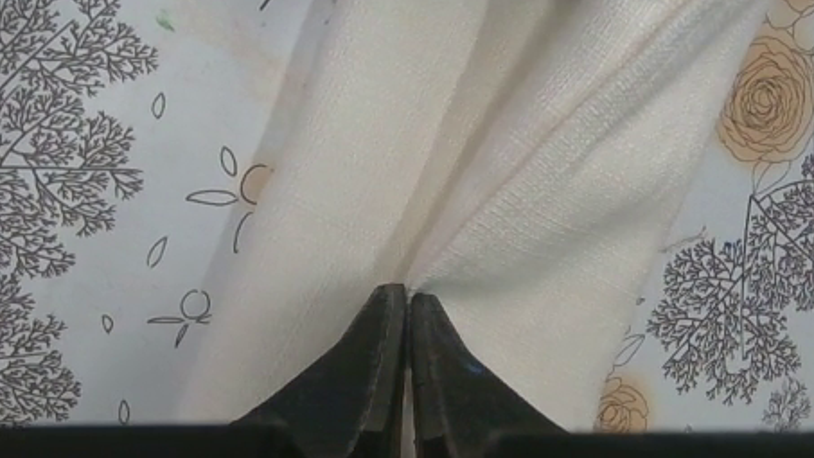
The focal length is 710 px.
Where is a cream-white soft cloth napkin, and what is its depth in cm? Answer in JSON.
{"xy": [493, 182], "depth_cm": 14.3}
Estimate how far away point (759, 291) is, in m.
0.211
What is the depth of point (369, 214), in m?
0.163
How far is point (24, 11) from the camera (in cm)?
14.7
